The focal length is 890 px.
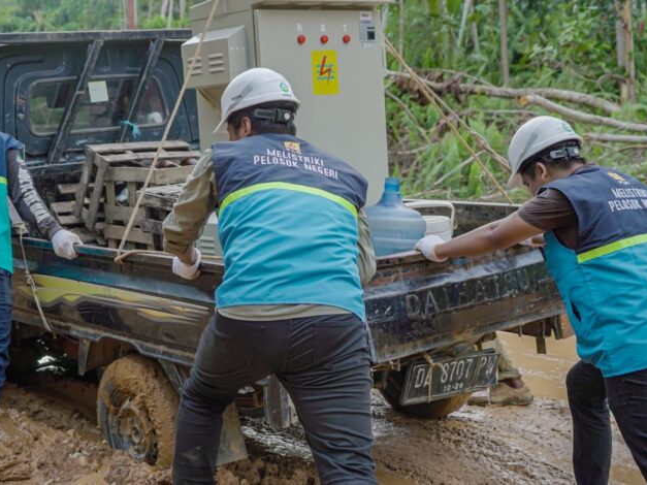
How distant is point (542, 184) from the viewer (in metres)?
3.37

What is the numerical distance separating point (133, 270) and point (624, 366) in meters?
2.01

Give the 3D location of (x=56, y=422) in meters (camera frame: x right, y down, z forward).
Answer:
(-1.45, 0.98, 4.80)

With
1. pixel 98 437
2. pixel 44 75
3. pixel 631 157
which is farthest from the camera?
pixel 631 157

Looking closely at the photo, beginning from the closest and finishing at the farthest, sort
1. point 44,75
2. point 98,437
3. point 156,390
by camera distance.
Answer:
point 156,390 < point 98,437 < point 44,75

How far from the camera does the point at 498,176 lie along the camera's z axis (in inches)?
373

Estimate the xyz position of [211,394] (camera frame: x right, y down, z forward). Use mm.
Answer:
(-384, 520, 3048)

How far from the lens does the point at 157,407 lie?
149 inches

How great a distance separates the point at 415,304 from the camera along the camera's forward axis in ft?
11.6

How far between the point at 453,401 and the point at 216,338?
2140 mm

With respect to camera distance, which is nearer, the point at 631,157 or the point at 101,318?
the point at 101,318

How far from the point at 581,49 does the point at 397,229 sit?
8.40m

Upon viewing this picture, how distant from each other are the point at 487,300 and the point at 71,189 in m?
2.72

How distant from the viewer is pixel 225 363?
2.91m

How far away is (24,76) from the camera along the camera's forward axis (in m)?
5.36

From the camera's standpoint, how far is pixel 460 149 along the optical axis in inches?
385

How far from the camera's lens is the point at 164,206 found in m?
4.24

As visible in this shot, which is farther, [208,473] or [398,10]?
[398,10]

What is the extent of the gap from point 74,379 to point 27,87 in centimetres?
182

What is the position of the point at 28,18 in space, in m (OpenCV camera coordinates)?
(-7.86, -5.98, 23.61)

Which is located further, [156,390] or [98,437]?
[98,437]

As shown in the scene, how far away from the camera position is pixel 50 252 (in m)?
4.33

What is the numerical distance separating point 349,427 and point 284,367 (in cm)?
28
